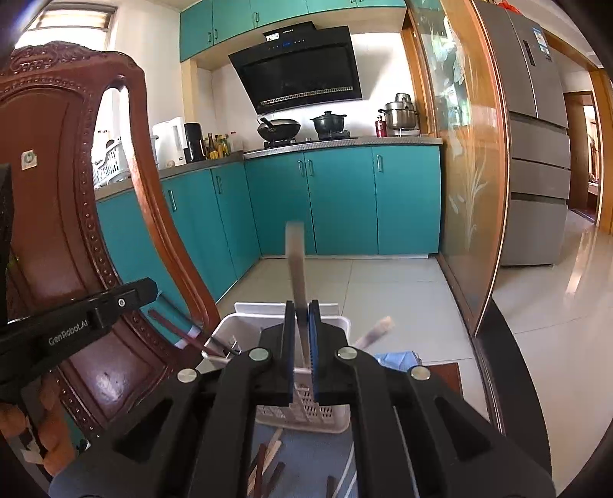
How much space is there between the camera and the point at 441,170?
48.69 inches

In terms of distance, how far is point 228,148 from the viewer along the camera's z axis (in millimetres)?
1913

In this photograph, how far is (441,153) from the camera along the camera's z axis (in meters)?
1.19

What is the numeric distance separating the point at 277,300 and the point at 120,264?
2.736ft

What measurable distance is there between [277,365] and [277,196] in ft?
5.07

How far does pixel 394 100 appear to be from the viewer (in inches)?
55.55

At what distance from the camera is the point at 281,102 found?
1.64m

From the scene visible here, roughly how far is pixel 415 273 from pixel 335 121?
115.7 centimetres

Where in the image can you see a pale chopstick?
[297,261]

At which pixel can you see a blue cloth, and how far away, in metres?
[399,358], 0.308 metres

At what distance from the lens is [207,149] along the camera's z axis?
5.494 feet

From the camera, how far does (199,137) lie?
1.28 meters

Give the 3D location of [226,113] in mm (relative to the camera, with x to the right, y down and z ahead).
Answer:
(-714, -1259, 1841)

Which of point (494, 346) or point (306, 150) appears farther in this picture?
point (306, 150)

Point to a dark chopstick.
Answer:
[176, 331]

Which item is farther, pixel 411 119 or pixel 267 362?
pixel 411 119

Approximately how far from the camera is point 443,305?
1.03m

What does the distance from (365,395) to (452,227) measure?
4.543 ft

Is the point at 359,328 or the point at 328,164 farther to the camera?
the point at 328,164

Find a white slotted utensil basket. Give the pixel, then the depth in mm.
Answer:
(245, 326), 277 mm

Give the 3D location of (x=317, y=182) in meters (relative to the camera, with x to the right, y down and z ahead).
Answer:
(0.085, -0.423, 1.457)
